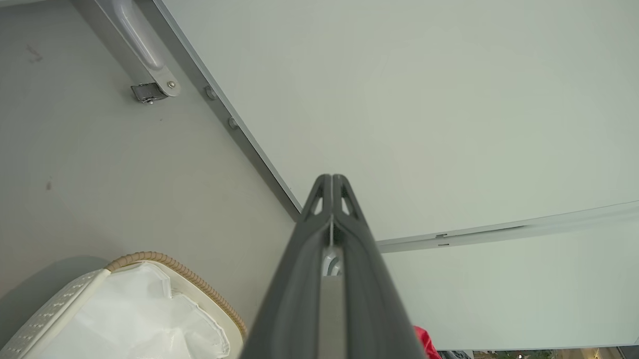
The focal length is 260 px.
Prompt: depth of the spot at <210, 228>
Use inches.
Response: About 23.8 inches.

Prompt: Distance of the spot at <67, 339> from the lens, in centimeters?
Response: About 30.4 centimeters.

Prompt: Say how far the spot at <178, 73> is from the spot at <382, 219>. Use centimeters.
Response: About 69.2 centimeters.

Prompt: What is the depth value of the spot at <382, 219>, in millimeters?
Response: About 805 millimeters.

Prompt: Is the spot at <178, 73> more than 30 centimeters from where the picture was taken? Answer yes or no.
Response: Yes.

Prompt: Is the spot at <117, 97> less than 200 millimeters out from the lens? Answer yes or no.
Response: No.

